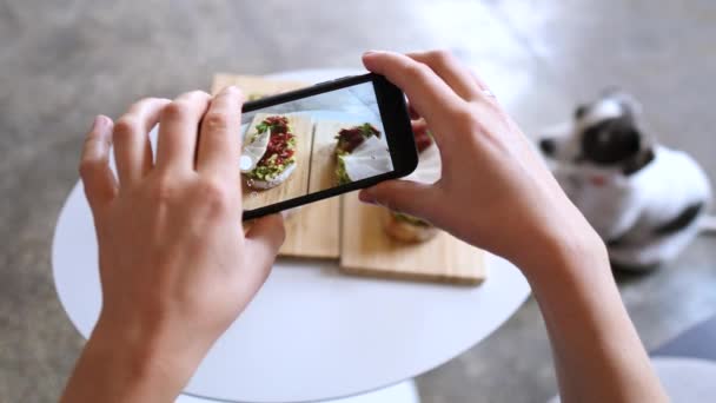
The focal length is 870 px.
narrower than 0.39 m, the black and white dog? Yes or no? yes
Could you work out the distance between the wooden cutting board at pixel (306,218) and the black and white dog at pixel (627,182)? That's roughly 0.57 m.
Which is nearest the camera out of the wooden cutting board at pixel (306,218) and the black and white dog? The wooden cutting board is nearer.
